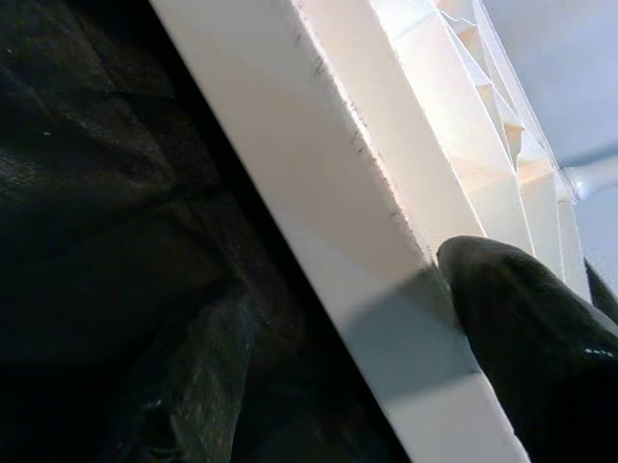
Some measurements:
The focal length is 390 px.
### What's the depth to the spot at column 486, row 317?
About 7.7 centimetres.

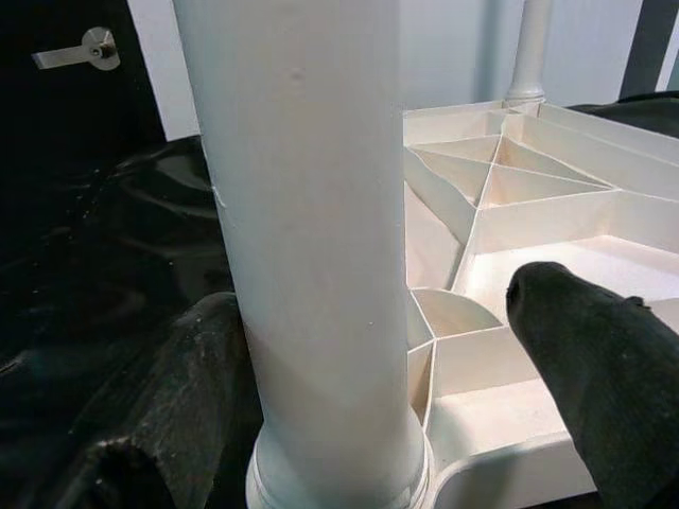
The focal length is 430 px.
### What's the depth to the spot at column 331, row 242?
About 7.5 centimetres.

